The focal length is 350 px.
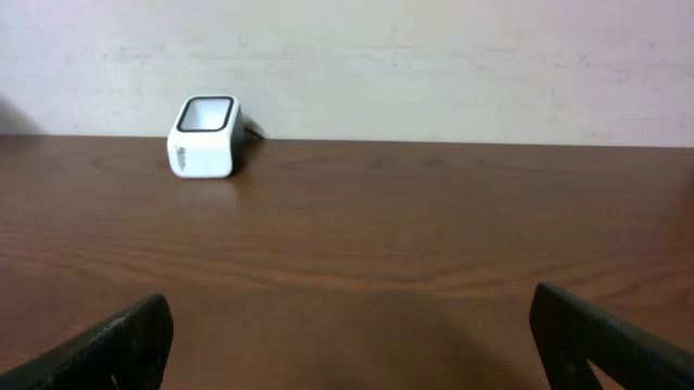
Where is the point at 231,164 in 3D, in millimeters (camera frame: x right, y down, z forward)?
(-155, -40, 487)

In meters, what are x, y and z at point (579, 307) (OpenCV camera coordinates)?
(0.053, 0.025, 0.078)

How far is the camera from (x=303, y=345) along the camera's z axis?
0.271 meters

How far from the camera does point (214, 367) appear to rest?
0.256m

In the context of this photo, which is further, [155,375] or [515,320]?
[515,320]

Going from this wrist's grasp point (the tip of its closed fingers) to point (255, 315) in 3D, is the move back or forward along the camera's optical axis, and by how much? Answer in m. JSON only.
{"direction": "forward", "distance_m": 0.201}

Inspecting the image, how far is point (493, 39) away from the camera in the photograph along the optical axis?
1.676 ft

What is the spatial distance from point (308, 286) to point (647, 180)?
0.492 m

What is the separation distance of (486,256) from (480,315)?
3.08 inches

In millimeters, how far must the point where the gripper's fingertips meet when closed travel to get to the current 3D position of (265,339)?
208

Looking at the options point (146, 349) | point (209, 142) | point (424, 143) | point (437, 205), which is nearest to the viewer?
point (146, 349)

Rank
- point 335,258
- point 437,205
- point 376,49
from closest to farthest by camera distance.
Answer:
point 335,258 < point 437,205 < point 376,49

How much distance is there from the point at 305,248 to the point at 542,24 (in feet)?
1.505

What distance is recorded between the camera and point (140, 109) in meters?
0.613

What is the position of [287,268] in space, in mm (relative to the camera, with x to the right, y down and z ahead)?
(-54, 73, 344)

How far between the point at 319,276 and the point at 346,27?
0.375 meters

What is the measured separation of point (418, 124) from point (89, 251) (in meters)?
0.482

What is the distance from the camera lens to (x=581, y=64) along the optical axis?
1.703 feet

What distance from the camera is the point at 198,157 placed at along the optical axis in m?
0.480

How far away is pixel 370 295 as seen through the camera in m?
0.312

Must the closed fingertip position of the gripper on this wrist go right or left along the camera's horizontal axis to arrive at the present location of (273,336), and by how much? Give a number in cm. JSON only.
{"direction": "left", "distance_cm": 5.5}

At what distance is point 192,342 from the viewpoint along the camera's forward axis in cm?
27.4

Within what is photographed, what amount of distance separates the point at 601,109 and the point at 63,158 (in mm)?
865

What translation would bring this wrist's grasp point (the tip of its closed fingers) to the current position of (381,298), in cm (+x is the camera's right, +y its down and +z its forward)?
(3.3, 5.8, 21.5)

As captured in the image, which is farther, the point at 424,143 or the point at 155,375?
the point at 424,143

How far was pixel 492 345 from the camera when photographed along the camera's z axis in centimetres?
26.8

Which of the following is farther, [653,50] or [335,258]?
[653,50]
